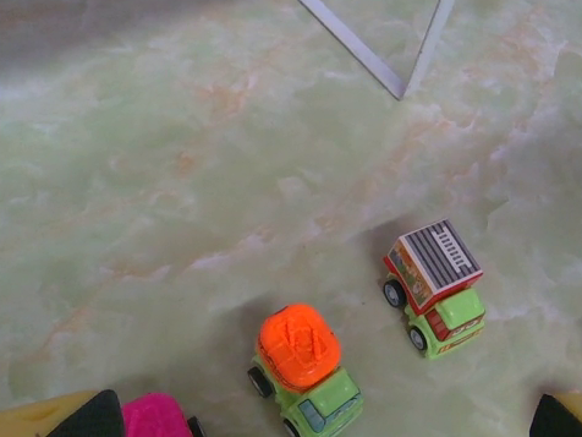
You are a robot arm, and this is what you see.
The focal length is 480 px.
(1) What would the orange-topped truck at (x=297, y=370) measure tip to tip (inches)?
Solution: 2.1
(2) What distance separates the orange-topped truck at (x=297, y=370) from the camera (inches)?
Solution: 6.7
